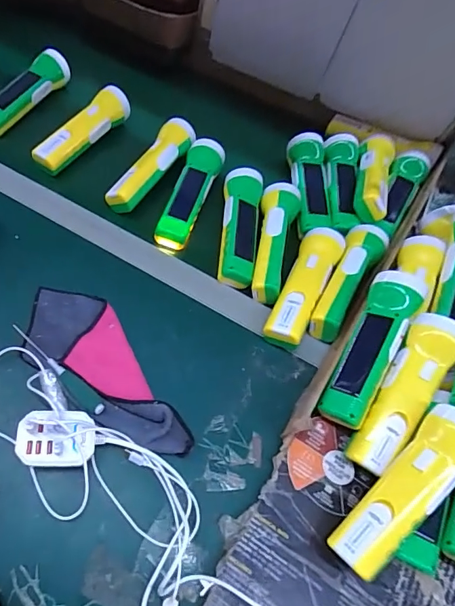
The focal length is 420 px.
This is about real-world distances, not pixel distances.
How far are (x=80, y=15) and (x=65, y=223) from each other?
475mm

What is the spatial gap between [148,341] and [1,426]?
0.180 metres

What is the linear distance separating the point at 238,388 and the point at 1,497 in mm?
266

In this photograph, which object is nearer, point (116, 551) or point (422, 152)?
point (116, 551)

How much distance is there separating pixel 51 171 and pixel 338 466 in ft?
1.704

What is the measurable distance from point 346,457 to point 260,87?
610 mm

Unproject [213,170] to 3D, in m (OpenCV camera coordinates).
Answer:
(-0.026, -0.184, 0.609)

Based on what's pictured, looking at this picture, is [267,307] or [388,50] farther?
[388,50]

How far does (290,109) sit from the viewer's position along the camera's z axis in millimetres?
763

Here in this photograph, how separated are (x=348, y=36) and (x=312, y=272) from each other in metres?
0.439

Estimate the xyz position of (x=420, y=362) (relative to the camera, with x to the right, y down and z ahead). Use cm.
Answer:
(18.3, 6.1, 45.4)

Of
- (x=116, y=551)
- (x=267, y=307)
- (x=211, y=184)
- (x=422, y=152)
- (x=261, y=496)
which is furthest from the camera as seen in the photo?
(x=422, y=152)

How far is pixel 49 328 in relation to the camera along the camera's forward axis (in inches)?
17.74

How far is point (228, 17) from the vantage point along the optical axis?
2.439 feet

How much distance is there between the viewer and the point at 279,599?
1.215 feet

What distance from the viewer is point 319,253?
561 millimetres

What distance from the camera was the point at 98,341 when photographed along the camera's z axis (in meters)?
0.450

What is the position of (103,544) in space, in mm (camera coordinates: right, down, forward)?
(-116, 226, 368)

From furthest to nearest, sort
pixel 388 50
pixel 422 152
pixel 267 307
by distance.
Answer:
pixel 388 50, pixel 422 152, pixel 267 307

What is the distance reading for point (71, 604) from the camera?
337mm

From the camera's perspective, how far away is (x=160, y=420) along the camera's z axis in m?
0.420

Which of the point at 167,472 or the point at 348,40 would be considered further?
the point at 348,40

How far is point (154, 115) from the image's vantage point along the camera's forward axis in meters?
0.743
